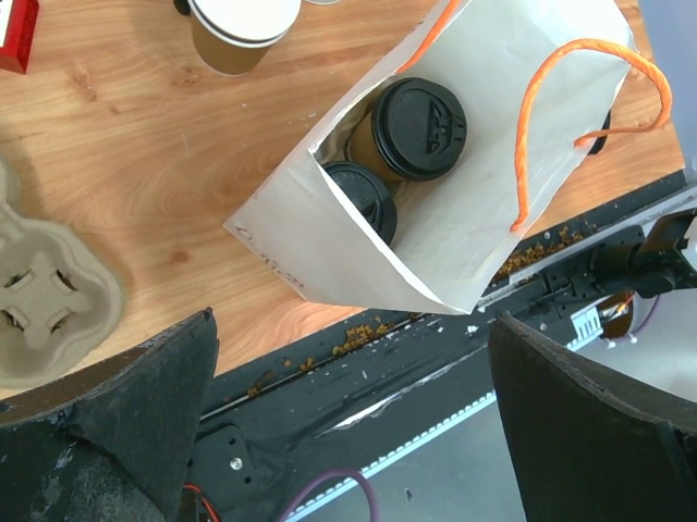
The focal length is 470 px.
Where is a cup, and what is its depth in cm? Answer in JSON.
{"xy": [407, 138], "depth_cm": 39.5}
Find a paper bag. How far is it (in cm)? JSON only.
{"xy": [298, 223], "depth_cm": 28.2}
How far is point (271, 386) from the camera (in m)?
0.47
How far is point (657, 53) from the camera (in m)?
0.76
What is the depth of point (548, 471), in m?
0.10
